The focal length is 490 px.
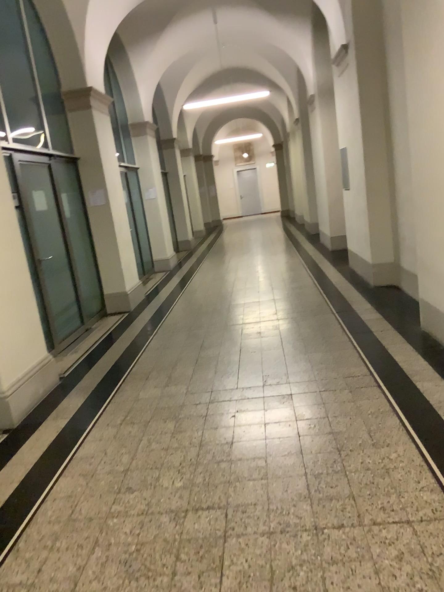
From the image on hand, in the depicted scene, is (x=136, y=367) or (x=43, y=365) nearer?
(x=43, y=365)

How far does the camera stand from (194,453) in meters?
2.90

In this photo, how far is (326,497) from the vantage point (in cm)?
234

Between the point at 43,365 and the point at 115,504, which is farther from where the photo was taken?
the point at 43,365

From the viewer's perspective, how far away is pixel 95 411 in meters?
3.70

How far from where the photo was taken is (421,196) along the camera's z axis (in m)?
4.08

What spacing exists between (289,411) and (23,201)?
293 cm

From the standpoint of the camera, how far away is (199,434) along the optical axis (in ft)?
10.2

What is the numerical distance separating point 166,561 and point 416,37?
3924 millimetres

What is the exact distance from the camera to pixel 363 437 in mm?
2816

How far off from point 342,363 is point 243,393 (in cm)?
88

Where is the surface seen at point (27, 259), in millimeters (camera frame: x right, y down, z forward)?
(-1658, -262, 4223)

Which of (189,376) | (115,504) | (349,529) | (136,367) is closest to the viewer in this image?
(349,529)

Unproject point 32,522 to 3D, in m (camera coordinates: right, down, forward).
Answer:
(-0.94, 1.16, 2.44)

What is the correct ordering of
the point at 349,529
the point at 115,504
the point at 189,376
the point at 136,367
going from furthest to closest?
the point at 136,367 > the point at 189,376 > the point at 115,504 > the point at 349,529

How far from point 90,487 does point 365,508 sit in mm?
1446

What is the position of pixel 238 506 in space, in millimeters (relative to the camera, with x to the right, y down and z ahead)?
(83, 1040, 2359)

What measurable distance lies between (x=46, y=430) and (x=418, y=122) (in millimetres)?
3666

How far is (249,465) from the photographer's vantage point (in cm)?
270

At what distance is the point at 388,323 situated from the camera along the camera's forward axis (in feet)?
15.3

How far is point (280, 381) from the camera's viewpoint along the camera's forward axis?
3760mm

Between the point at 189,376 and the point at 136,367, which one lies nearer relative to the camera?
the point at 189,376

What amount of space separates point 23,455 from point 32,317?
134cm
